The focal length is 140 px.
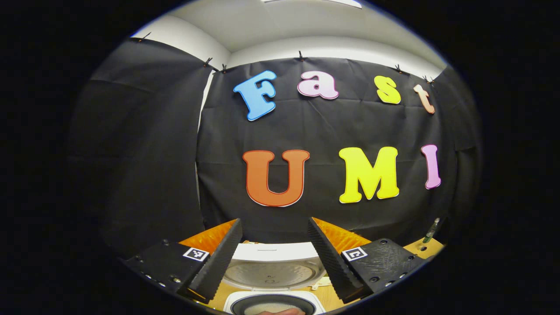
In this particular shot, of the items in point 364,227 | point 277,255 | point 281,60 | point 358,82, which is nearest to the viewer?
point 277,255

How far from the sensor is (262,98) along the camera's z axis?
0.69 metres

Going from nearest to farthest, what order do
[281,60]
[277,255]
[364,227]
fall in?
[277,255] < [364,227] < [281,60]

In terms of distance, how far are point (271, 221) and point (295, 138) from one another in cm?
44.9

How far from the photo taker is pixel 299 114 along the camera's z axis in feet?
2.15

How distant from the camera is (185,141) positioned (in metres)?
0.58

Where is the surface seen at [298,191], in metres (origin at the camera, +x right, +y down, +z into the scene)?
(0.084, 0.161, 0.591)

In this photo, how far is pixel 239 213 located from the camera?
0.60 meters

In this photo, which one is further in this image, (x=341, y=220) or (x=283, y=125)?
(x=283, y=125)

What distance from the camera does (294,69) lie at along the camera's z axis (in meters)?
0.69

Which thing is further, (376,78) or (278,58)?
(278,58)

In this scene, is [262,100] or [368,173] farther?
[262,100]

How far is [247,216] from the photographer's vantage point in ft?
1.94

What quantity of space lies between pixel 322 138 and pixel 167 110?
0.76 metres

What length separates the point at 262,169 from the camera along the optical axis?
2.091 ft

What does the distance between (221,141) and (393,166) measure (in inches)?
34.35

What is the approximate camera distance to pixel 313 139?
62.4cm

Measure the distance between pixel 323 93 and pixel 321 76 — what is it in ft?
0.48

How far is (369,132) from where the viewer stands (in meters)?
0.57

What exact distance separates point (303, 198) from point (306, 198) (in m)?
0.02

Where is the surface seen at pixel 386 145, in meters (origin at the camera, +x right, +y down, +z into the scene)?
(0.534, -0.078, 0.537)

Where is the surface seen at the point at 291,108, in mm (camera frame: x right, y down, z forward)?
(63, -292, 667)

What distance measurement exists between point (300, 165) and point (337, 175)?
0.18 m
